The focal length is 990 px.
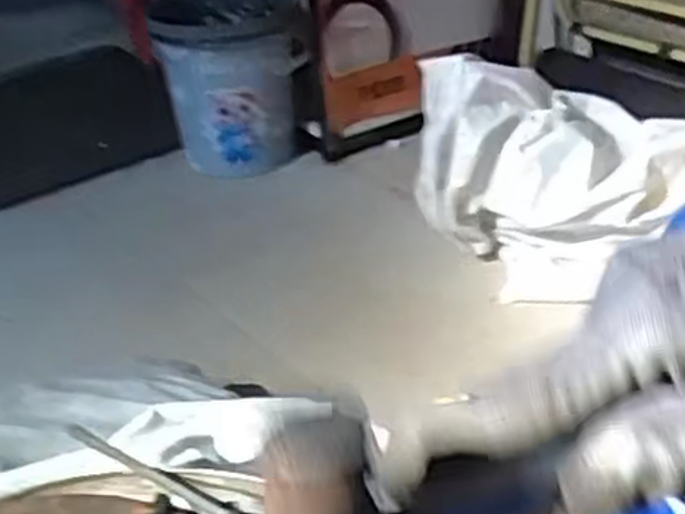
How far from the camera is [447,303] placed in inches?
53.99

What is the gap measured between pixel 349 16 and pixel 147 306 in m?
0.602

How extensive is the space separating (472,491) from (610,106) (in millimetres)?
1206

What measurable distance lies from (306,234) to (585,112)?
1.518 feet

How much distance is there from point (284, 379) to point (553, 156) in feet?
1.464

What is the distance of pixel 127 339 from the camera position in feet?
4.450

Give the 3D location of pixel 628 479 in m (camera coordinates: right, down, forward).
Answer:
(0.070, 0.054, 0.237)

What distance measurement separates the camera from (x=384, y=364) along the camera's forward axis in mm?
1222

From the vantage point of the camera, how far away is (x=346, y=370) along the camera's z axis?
47.50 inches

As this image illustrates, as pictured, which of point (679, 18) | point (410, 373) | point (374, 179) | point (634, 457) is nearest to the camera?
point (634, 457)

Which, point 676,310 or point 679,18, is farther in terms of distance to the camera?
point 679,18

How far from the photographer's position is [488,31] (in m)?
1.864

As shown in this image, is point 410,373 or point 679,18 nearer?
point 410,373

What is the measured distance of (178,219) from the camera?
1.555 meters

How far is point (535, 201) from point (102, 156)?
88.2cm

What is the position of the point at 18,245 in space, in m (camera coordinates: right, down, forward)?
(-0.473, -0.016, 1.460)

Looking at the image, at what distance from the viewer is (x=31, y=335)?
52.40 inches

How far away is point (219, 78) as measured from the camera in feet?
5.337

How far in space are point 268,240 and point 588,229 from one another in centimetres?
49.1

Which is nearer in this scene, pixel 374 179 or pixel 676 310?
pixel 676 310

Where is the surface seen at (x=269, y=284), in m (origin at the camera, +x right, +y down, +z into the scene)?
(-0.104, 0.039, 1.415)

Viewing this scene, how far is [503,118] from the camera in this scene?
1.276 meters

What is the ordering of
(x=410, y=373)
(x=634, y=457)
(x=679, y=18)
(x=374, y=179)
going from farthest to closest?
1. (x=374, y=179)
2. (x=679, y=18)
3. (x=410, y=373)
4. (x=634, y=457)
